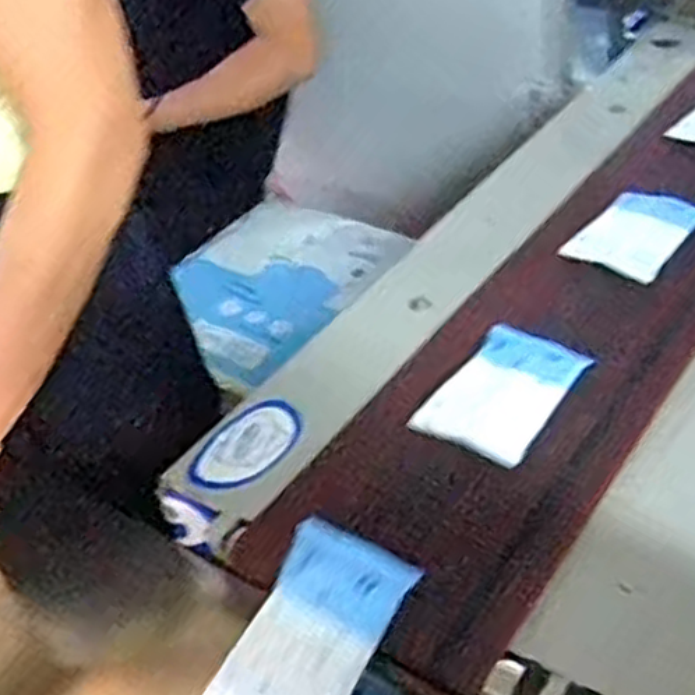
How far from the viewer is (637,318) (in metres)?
0.82

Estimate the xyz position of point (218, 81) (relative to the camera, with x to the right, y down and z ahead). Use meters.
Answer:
(-0.203, -0.419, 1.509)

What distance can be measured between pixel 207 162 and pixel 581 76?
2.110ft

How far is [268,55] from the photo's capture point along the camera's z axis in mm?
1468

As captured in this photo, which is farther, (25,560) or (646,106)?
(646,106)

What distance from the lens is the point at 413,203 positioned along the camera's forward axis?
1.65 meters

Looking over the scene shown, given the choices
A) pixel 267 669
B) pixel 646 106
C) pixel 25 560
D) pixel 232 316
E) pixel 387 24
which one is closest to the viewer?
pixel 267 669

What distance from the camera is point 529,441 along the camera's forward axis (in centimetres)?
65.7

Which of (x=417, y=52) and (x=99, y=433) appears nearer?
(x=99, y=433)

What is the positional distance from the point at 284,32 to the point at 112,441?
807 millimetres

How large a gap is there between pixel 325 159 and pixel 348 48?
20.7cm

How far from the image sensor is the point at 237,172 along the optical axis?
1.64m

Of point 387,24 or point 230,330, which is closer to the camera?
point 230,330

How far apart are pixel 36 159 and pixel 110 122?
0.05 m

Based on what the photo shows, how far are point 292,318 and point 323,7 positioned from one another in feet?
1.71

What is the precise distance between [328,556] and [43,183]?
297mm

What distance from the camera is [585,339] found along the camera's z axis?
82.8 centimetres

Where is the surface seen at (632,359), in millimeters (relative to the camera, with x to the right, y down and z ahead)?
(259, 11, 827)

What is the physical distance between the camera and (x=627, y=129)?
1.12m

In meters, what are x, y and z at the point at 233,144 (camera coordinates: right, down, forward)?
(-0.191, -0.343, 1.607)

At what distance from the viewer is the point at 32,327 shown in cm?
62.4

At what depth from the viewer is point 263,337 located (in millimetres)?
1196

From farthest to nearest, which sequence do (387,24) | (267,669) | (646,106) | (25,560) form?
(387,24), (646,106), (25,560), (267,669)
